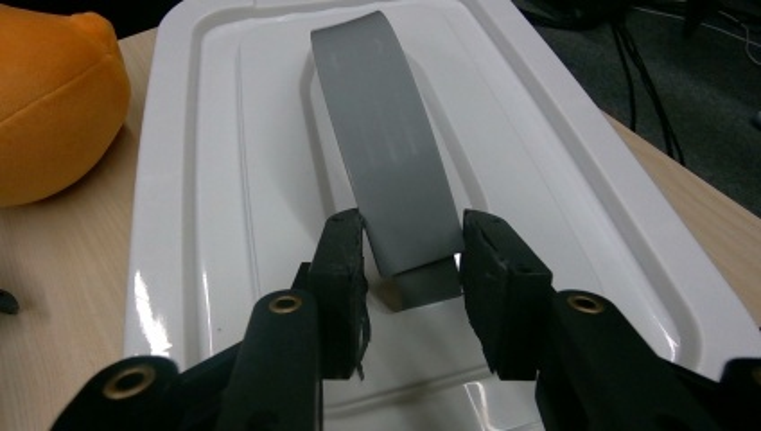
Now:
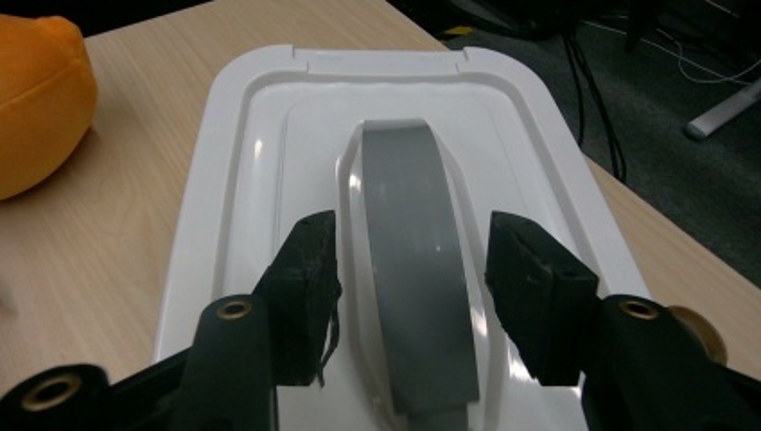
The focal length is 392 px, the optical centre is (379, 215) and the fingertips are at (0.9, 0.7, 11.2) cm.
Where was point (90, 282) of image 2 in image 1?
[120, 285]
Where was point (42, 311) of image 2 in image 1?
[73, 314]
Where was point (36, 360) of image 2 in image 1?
[66, 365]
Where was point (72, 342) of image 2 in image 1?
[101, 347]
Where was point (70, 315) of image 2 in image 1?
[100, 319]
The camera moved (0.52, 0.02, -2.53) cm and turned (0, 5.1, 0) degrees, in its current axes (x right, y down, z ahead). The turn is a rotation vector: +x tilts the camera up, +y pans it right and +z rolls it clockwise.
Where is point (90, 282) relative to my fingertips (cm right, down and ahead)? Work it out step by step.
In image 1: (120, 285)
Lens distortion: small
With the camera's turn undone = (120, 285) rotated by (0, -5.1, 0) degrees = (67, 290)
Disparity in x = 67 - 90 = -23 px
Pixels from centre = 67 - 379 = -312 px
Depth = (focal length * move right - pixels from centre * move ahead) / disparity = (392 * 0.52 - (-312) * (-2.53)) / (-23) = (203.84 - 789.36) / (-23) = -585.52 / (-23) = 25.5 cm
Right of the camera ≈ -19.1 cm
Down from the camera ≈ 4.4 cm
Offset = (right, down, depth) - fingertips = (-19.1, 4.4, 25.5) - (0.9, 0.7, 11.2) = (-20.0, 3.7, 14.3) cm
Between the fingers? no
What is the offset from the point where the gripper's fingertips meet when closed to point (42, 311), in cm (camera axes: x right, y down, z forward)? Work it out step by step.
In image 1: (73, 314)
Lens distortion: small
With the camera's turn undone = (73, 314) rotated by (0, -5.1, 0) degrees = (12, 322)
Disparity in x = 12 - 42 = -30 px
Pixels from centre = 12 - 379 = -367 px
Depth = (focal length * move right - pixels from centre * move ahead) / disparity = (392 * 0.52 - (-367) * (-2.53)) / (-30) = (203.84 - 928.51) / (-30) = -724.67 / (-30) = 24.2 cm
Right of the camera ≈ -21.1 cm
Down from the camera ≈ 6.0 cm
Offset = (right, down, depth) - fingertips = (-21.1, 6.0, 24.2) - (0.9, 0.7, 11.2) = (-22.0, 5.3, 13.0) cm
Between the fingers? no
